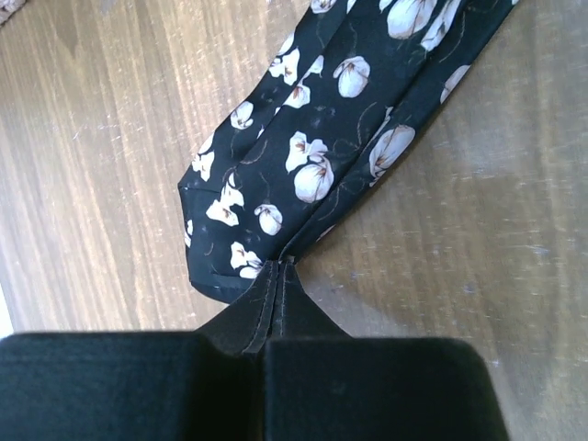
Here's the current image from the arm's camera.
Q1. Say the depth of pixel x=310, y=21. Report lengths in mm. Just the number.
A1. 127

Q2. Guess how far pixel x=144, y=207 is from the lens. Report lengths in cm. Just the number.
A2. 21.0

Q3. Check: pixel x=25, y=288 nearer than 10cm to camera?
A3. Nope.

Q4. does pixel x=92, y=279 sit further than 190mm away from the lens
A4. Yep.

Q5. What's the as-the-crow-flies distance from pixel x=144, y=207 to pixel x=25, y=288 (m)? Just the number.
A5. 0.215

